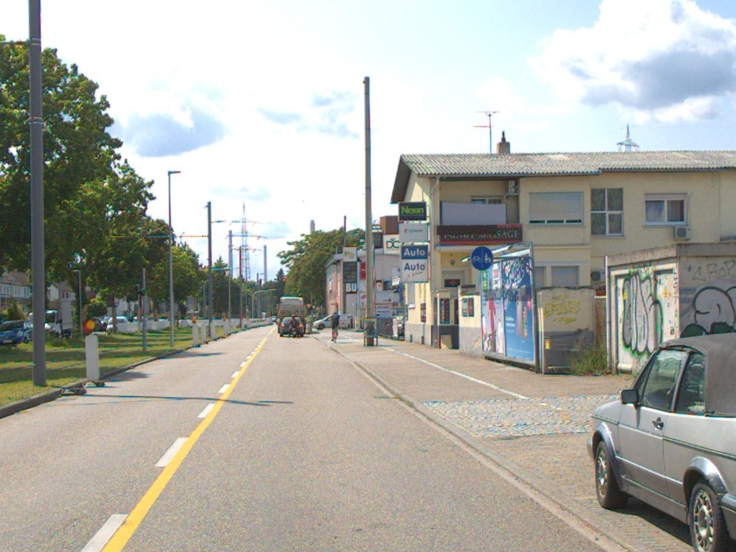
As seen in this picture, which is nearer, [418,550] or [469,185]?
[418,550]

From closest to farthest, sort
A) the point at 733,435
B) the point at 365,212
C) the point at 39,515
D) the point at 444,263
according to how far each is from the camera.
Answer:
the point at 733,435 → the point at 39,515 → the point at 444,263 → the point at 365,212

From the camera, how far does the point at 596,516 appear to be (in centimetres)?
924

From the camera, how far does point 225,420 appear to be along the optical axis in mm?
16869

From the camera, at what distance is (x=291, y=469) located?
11703 mm

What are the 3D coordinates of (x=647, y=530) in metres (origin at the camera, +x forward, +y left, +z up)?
(8.58, -2.05, -1.78)

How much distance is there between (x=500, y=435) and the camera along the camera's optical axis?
1522 centimetres

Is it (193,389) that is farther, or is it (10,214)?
(10,214)

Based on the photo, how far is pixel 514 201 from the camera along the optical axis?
173 feet

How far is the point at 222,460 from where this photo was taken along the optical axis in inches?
486

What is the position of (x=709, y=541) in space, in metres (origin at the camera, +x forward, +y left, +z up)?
(7.54, -2.19, -1.63)

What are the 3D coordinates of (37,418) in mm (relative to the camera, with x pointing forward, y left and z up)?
(18844, 5402, -2209)

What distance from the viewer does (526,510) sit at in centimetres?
951

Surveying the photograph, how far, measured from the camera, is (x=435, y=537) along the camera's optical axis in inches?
324

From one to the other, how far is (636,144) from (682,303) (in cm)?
3577

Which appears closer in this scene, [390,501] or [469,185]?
[390,501]

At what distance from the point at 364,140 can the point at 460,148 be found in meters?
4.78

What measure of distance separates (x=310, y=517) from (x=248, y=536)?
88cm

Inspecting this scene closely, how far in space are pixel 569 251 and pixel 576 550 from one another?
146 feet

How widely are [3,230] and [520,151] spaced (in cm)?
2496

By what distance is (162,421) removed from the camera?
16870mm

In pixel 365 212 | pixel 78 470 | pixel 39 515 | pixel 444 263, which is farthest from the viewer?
pixel 365 212

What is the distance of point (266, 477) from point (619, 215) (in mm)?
43943
